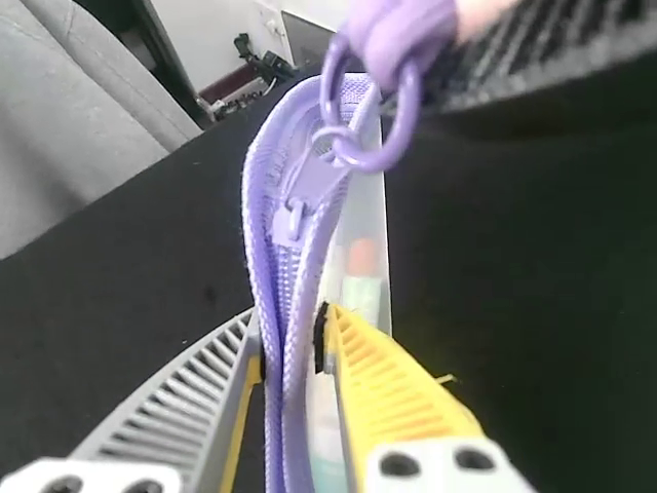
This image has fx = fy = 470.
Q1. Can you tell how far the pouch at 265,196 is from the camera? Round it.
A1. 13 cm.

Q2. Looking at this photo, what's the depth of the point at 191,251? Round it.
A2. Maybe 37 cm.

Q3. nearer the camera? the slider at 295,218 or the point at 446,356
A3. Going with the slider at 295,218.

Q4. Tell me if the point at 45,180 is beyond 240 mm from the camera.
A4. yes

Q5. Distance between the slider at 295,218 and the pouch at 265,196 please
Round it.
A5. ~1 cm

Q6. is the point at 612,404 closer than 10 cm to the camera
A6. no

